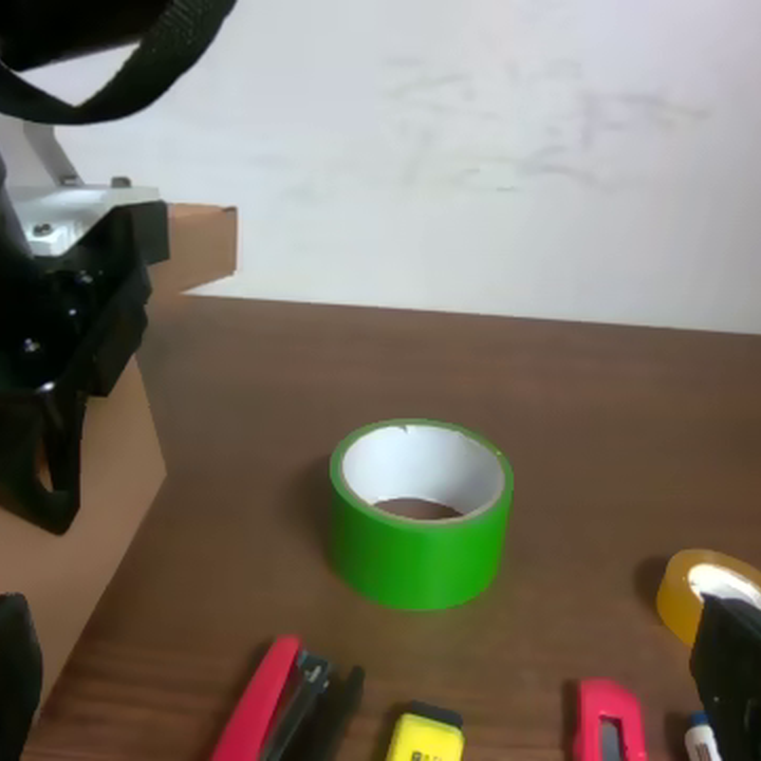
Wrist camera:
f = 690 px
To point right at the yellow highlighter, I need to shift 21 mm right and 151 mm down.
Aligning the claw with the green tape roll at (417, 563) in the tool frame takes 19 mm right and 129 mm down.
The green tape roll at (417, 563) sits 214 mm from the gripper's fingertips.
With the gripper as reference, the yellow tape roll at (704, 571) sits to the right.
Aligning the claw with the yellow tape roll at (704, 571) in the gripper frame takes 158 mm right and 148 mm down.
